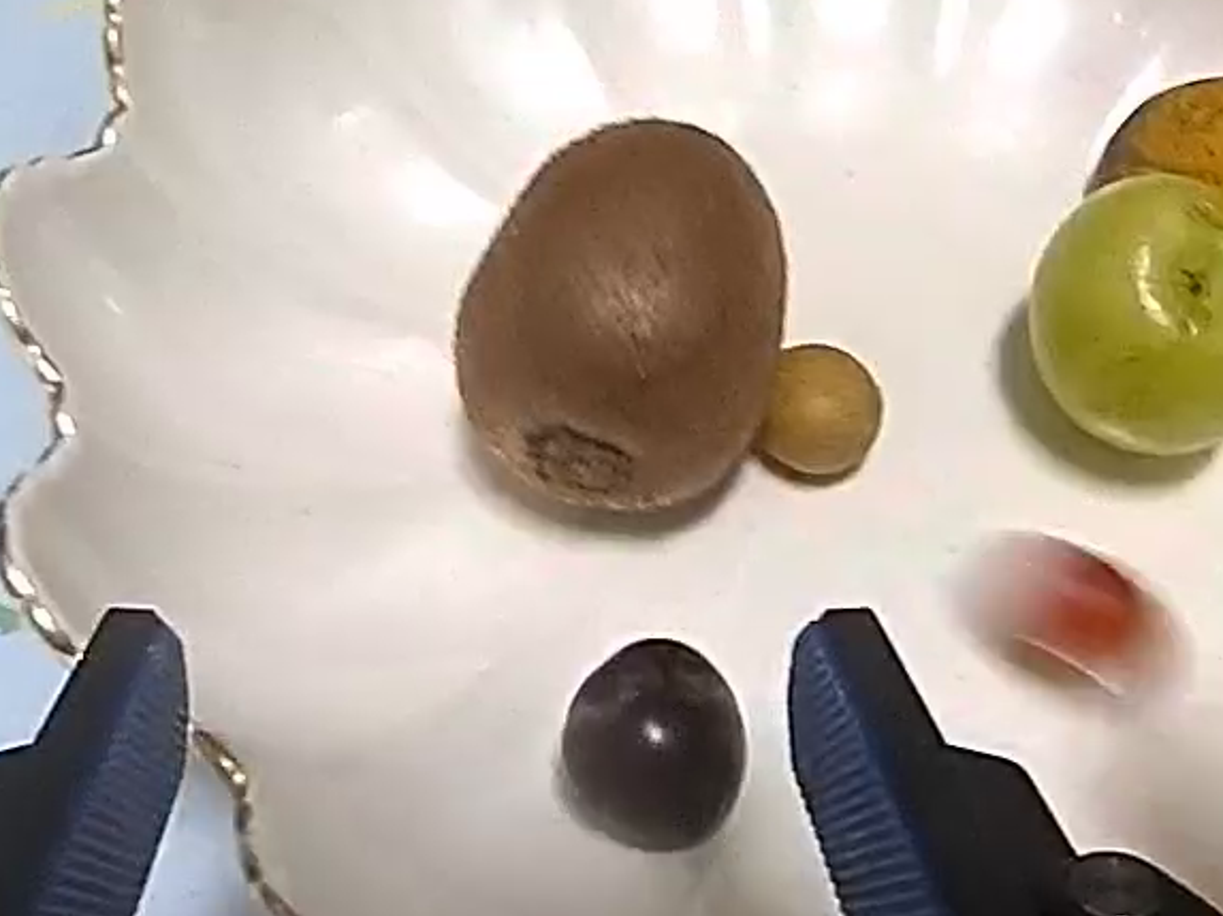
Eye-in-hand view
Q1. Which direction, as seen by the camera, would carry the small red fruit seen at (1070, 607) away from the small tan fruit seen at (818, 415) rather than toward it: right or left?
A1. right

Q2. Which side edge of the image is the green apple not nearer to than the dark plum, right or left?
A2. left

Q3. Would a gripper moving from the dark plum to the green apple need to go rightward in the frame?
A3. yes

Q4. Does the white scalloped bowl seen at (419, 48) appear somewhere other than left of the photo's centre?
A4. no

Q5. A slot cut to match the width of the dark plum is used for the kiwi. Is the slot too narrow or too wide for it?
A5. too narrow

